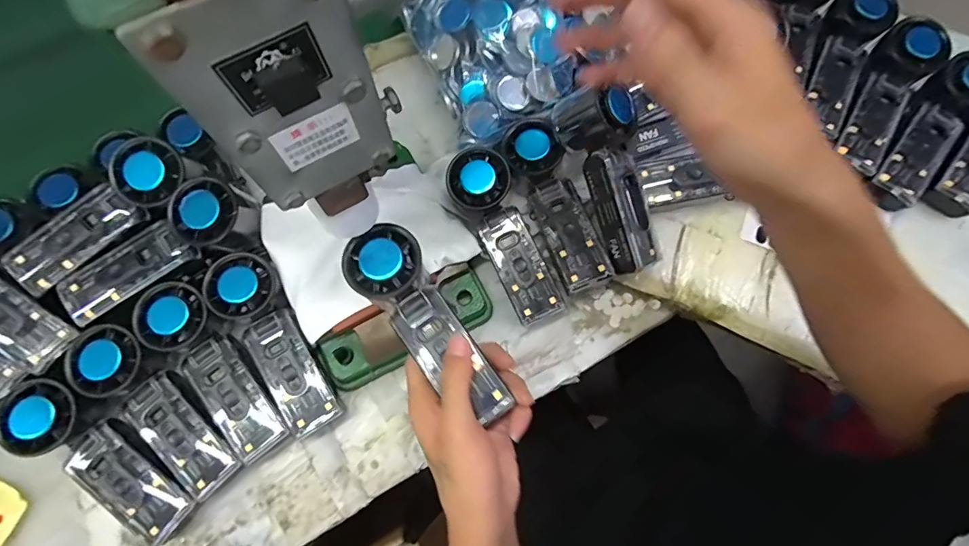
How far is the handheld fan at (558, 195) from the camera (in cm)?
40.9
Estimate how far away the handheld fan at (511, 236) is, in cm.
40.6
